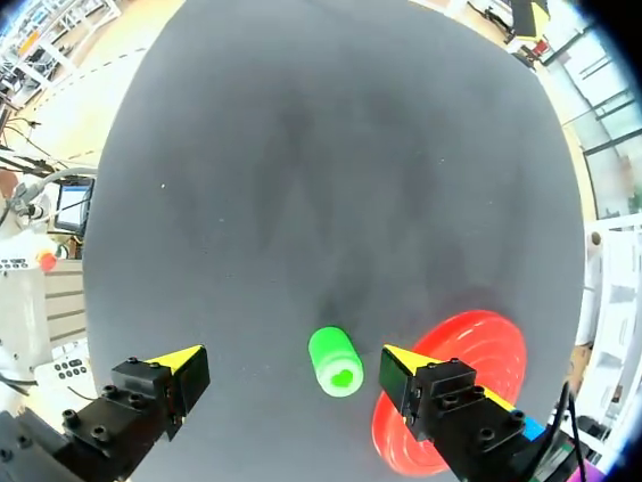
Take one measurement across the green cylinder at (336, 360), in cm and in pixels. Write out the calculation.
True size ≈ 2.2 cm
Edge pixels: (314, 368), (358, 354)
Size in the image = √((358 - 314)² + (368 - 354)²) = 46 px
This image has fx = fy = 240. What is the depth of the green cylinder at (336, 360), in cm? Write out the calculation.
Depth = focal length · true size / size in the image = 240 · 2.2 / 46 = 11.5 cm
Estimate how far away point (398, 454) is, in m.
0.134
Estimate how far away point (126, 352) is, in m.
0.155
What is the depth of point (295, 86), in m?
0.158
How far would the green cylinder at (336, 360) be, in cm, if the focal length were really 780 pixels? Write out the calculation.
Depth = focal length · true size / size in the image = 780 · 2.2 / 46 = 37.3 cm
